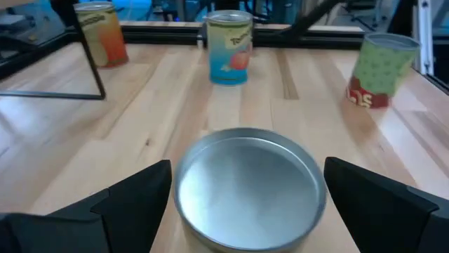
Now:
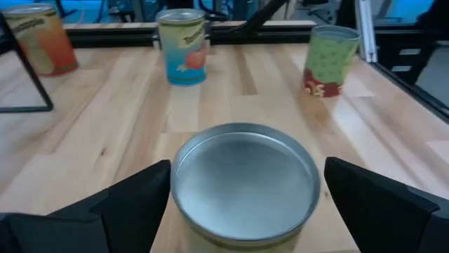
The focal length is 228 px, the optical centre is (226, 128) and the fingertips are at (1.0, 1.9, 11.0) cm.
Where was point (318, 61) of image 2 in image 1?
[368, 70]
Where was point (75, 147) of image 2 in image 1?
[123, 136]
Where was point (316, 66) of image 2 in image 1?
[366, 75]
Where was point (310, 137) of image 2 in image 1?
[353, 149]
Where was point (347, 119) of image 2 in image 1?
[395, 133]
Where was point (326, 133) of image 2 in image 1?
[371, 146]
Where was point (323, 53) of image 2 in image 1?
[374, 61]
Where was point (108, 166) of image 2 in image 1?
[151, 157]
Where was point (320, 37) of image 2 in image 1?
[374, 45]
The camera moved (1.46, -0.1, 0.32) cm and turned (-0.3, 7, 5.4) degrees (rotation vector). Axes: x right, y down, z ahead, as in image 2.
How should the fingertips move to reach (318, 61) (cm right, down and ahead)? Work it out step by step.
In image 1: (368, 70)
Lens distortion: small
Without the rotation = (368, 70) rotated by (0.3, -7, -5.4) degrees = (327, 61)
Shift in x = 327 − 318 = 9 px, too small to triangulate
Depth ≈ 31.8 cm
Right of the camera ≈ 12.9 cm
Down from the camera ≈ -9.5 cm
From the fingertips = (right, down, depth) − fingertips = (12.9, -9.5, 31.8) − (1.0, 1.9, 11.0) = (11.9, -11.4, 20.8) cm
Between the fingers? no
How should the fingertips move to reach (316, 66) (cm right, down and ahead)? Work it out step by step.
In image 1: (366, 75)
Lens distortion: small
Without the rotation = (366, 75) rotated by (0.3, -7, -5.4) degrees = (325, 66)
Shift in x = 325 − 316 = 9 px, too small to triangulate
Depth ≈ 32.2 cm
Right of the camera ≈ 12.8 cm
Down from the camera ≈ -8.9 cm
From the fingertips = (right, down, depth) − fingertips = (12.8, -8.9, 32.2) − (1.0, 1.9, 11.0) = (11.8, -10.8, 21.2) cm
Between the fingers? no
